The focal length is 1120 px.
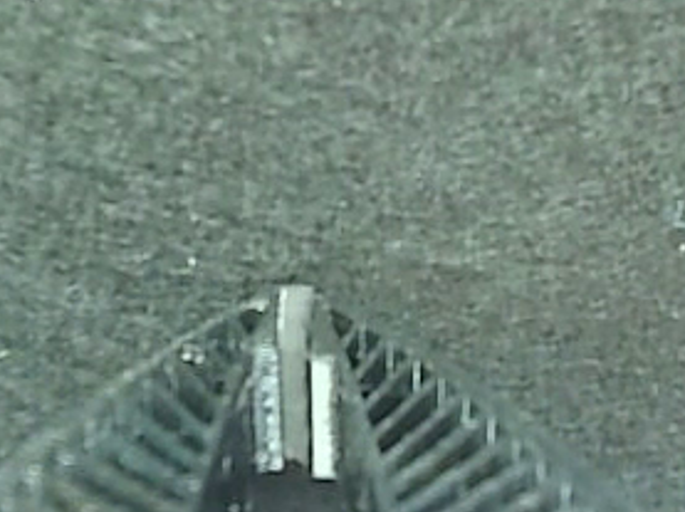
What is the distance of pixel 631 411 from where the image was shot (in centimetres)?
14.6

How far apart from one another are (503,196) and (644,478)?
4.2 cm

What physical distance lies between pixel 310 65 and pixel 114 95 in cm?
2.3

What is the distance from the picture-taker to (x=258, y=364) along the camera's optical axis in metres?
0.116

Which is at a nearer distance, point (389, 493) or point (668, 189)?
point (389, 493)

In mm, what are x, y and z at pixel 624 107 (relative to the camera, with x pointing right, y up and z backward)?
(34, 18, -134)

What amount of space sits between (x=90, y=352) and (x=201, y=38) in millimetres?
41

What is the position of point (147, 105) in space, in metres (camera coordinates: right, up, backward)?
(-0.023, 0.018, -0.132)

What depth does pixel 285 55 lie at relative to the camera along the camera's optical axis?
131 millimetres

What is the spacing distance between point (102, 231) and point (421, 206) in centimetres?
3.9

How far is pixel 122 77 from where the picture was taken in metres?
0.131

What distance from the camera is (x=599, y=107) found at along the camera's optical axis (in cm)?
13.4

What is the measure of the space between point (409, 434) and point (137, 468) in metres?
0.025

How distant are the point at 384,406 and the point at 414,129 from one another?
3.8 cm

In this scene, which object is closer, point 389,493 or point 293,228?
point 389,493

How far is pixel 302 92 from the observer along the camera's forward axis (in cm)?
13.2

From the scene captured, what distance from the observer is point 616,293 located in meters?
0.141

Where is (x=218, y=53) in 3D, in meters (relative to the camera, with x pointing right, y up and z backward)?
(-0.015, 0.024, -0.130)

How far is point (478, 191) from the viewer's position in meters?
0.137

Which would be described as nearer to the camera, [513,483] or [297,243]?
[513,483]

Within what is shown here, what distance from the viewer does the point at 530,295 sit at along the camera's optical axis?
142 mm
